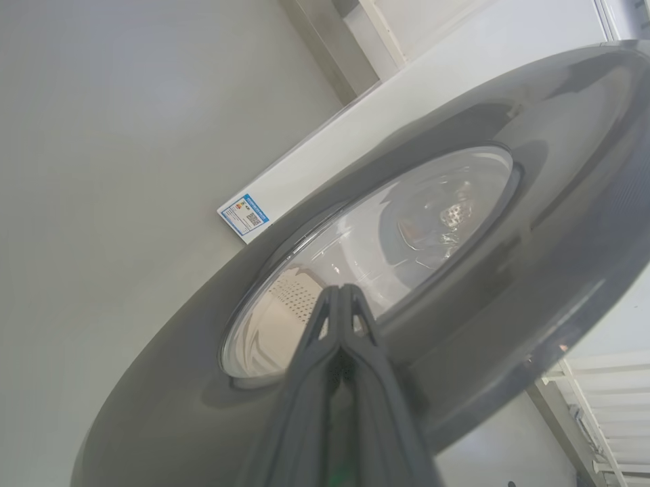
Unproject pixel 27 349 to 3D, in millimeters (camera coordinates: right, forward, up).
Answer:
(-392, 450, -140)

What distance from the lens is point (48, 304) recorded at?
0.482 meters

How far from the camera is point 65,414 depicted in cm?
45.4

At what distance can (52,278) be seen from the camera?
49.6cm

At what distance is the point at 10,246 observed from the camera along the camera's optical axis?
1.544ft

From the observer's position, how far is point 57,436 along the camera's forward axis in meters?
0.439

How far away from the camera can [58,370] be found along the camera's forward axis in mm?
465

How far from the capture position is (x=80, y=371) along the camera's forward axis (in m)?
0.481

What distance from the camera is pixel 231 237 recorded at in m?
0.729

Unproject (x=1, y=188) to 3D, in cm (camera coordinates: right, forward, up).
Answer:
(-46.3, 48.3, 7.9)

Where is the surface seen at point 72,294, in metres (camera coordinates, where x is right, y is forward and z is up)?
(-0.373, 0.506, -0.076)

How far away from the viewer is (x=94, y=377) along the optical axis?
1.610 feet
